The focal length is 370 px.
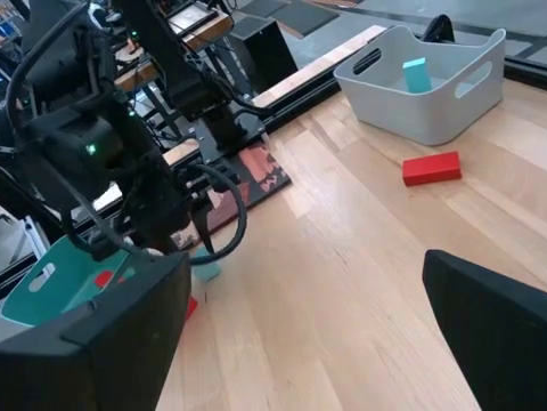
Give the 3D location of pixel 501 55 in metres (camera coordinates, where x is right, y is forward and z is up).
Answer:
(0.264, 0.417, 0.173)

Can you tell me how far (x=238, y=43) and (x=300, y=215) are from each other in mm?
2233

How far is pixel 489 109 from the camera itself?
0.450 meters

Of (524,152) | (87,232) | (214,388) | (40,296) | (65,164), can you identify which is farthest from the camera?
(87,232)

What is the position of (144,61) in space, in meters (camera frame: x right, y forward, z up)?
(-0.613, 1.740, 0.684)

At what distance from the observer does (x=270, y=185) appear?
543 mm

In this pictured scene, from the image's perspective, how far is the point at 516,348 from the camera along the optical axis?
0.071 meters

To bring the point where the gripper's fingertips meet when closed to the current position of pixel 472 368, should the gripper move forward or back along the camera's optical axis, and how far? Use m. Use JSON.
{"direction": "back", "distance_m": 0.024}

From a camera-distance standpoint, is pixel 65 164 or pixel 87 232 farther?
pixel 87 232

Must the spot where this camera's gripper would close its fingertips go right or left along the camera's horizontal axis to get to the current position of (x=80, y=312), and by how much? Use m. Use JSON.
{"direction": "left", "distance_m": 0.047}

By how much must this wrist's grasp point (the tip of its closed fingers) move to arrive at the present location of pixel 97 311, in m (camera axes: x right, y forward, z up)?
(-0.044, -0.041, -0.002)

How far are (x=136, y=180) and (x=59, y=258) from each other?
0.265 metres

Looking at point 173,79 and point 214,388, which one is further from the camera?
point 173,79

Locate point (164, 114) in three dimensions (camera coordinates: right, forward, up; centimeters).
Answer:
(-85.3, 288.8, 71.1)

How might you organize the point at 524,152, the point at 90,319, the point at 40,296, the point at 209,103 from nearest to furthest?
the point at 90,319 → the point at 524,152 → the point at 40,296 → the point at 209,103

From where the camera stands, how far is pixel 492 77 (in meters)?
0.425

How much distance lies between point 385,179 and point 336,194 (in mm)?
64

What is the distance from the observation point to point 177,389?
1.231 feet

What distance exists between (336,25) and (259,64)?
4.500ft

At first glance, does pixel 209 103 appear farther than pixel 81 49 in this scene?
Yes

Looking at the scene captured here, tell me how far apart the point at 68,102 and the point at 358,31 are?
3.178m

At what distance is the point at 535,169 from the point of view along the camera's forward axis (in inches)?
14.38

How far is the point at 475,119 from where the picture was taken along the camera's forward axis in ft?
1.463

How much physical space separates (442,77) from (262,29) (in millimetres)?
2023

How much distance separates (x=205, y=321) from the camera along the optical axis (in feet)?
1.385

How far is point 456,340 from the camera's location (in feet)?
0.297

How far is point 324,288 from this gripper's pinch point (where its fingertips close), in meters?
0.283
